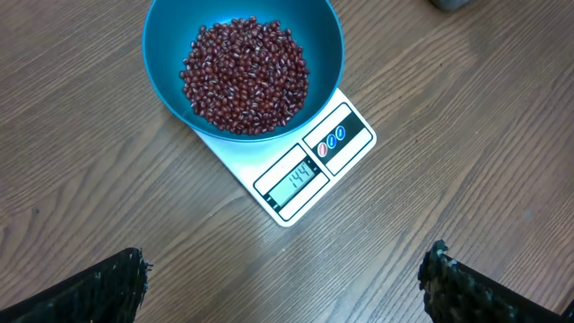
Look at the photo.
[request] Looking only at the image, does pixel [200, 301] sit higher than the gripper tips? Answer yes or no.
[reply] no
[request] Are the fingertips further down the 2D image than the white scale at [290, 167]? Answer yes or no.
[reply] yes
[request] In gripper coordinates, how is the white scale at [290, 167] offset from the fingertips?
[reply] 0.2 cm right, then 7.1 cm down, then 20.9 cm forward
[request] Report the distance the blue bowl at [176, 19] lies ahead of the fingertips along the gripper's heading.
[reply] about 22.4 cm
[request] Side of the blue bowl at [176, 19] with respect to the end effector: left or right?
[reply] left
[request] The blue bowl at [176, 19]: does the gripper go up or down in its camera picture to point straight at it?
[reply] up
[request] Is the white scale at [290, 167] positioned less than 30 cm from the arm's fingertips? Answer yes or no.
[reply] yes
